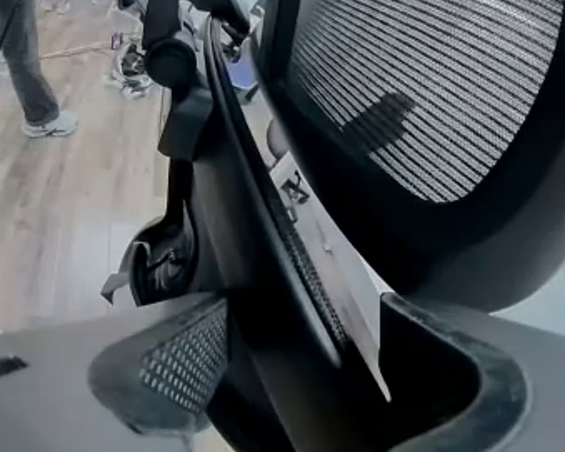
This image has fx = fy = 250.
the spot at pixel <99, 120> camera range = 115.3 cm
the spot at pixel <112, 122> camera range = 120.4 cm
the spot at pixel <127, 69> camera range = 131.9 cm
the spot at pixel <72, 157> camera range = 97.5 cm
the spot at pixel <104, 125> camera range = 115.8 cm
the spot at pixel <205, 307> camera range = 9.9 cm
